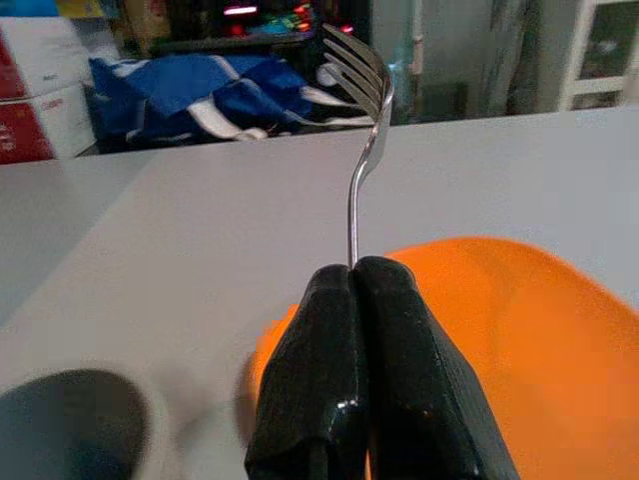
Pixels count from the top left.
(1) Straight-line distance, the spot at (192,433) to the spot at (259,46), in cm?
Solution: 87.2 cm
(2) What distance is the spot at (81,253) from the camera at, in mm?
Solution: 357 mm
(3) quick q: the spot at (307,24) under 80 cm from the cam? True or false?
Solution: False
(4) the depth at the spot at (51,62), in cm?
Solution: 64.4 cm
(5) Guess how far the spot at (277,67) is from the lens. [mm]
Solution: 768 mm
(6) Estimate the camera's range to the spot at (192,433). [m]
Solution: 0.189 m
